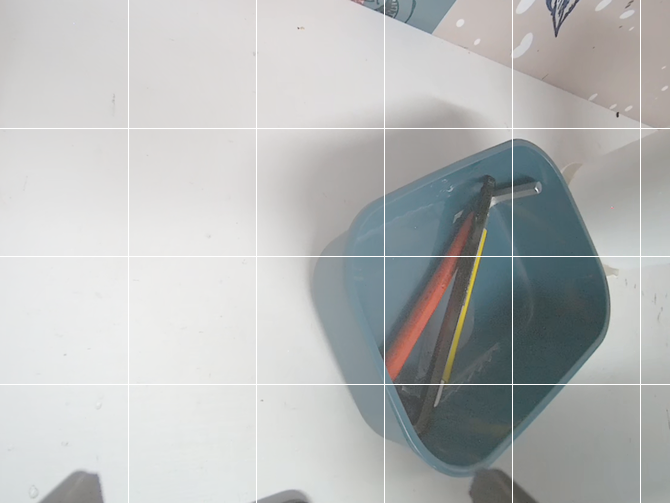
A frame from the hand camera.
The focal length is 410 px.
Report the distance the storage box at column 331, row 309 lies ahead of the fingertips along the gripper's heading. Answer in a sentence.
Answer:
Depth-wise, along the approach, the storage box at column 331, row 309 lies in front of the fingers by 15.3 centimetres.
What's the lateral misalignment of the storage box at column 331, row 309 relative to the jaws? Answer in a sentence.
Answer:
The horizontal offset in the image from the tool tip to the storage box at column 331, row 309 is 2.7 centimetres right.
